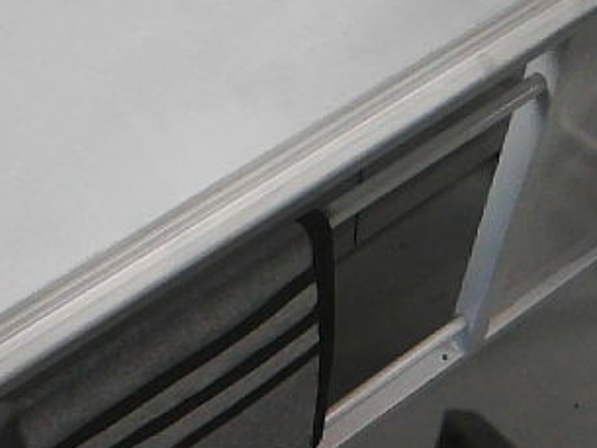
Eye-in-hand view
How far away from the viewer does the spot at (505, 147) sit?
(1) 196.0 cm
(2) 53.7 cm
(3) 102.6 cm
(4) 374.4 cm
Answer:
(2) 53.7 cm
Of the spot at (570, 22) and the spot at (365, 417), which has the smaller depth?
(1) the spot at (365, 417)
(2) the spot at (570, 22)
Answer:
(2) the spot at (570, 22)
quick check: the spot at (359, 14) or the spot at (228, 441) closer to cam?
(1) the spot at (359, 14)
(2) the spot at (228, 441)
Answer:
(1) the spot at (359, 14)
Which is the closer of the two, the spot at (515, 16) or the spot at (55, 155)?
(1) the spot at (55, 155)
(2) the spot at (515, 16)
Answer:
(1) the spot at (55, 155)
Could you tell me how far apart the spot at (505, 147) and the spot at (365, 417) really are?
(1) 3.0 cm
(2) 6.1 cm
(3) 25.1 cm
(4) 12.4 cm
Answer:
(3) 25.1 cm
